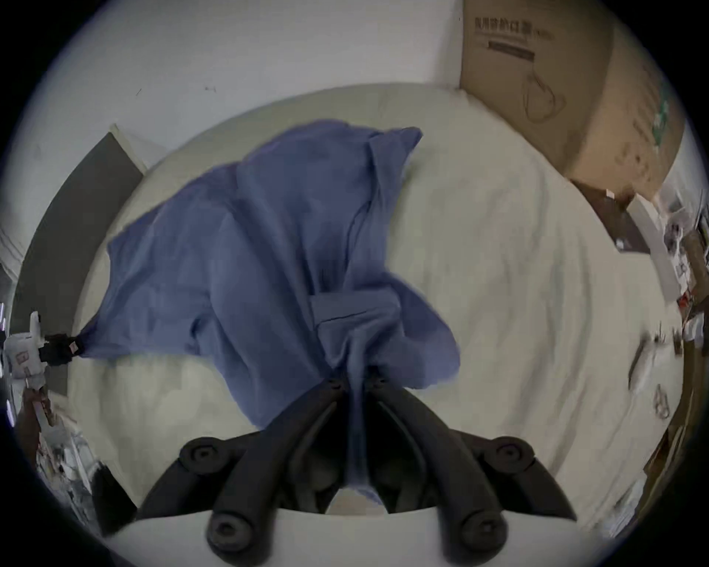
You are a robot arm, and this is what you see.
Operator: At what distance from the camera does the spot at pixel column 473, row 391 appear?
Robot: About 4.5 in.
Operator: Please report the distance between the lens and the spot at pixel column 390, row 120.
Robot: About 10.9 in.
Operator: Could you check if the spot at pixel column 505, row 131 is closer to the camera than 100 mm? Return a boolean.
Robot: False
